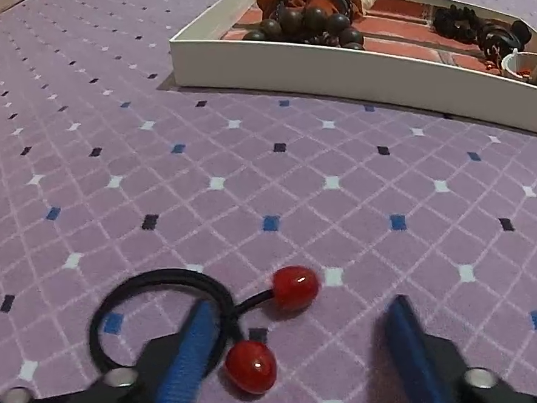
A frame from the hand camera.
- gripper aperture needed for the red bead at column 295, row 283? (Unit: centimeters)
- 1.5 cm
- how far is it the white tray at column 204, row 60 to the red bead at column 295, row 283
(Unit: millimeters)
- 173 mm
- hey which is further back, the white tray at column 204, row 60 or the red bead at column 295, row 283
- The white tray
